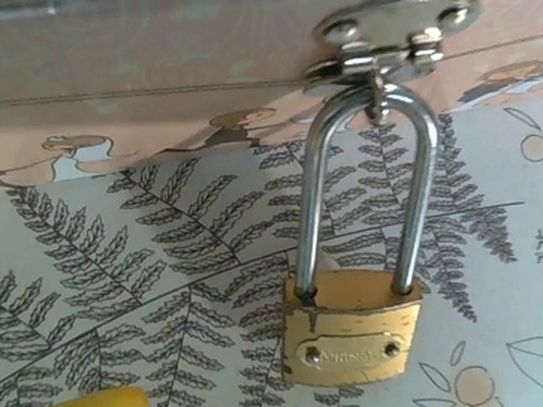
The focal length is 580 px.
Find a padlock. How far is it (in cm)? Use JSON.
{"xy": [350, 319], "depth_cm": 12.3}
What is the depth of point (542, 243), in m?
0.159
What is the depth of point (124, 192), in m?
0.141
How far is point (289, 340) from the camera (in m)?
0.126
